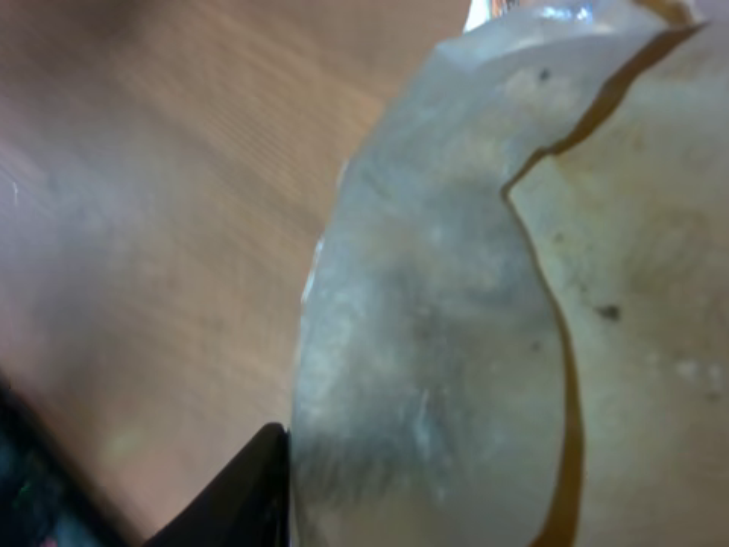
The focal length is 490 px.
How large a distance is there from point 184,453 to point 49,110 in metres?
0.260

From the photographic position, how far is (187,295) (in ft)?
1.028

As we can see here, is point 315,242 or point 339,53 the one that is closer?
point 339,53

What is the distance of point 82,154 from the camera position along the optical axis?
34.8 cm

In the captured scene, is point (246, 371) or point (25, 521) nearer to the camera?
point (246, 371)

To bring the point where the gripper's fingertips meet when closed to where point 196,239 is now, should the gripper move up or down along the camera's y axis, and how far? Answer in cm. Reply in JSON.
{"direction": "up", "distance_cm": 5.5}

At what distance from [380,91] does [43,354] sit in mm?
357

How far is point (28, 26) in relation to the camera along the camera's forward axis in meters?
0.361

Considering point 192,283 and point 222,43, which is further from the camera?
point 192,283

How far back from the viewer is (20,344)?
42.8 centimetres

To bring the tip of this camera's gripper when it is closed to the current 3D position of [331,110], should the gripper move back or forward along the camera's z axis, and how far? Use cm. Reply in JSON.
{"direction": "forward", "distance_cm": 14.8}

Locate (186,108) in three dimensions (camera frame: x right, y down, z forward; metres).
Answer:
(-0.104, -0.096, 0.293)

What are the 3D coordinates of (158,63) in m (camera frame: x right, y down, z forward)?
(-0.122, -0.126, 0.299)

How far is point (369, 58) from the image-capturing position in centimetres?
22.8

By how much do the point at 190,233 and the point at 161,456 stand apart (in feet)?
0.528

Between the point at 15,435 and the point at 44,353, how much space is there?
0.072 m

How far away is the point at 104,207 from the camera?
1.130 ft

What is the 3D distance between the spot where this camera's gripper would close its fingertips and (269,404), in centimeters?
20.8

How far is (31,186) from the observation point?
0.386m

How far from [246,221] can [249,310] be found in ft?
0.168

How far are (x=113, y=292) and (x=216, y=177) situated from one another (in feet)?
0.428

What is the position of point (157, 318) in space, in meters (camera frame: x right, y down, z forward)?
(-0.135, 0.030, 0.331)

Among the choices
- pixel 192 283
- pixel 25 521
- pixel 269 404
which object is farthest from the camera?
pixel 25 521

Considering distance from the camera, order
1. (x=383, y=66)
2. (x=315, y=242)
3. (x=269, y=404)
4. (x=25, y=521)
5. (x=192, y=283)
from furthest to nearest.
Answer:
(x=25, y=521)
(x=192, y=283)
(x=269, y=404)
(x=315, y=242)
(x=383, y=66)

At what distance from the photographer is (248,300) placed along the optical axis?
0.287 metres

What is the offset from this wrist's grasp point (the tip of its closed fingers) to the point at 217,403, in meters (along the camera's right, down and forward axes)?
(-0.096, 0.046, 0.217)

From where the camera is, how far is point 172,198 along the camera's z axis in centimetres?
30.8
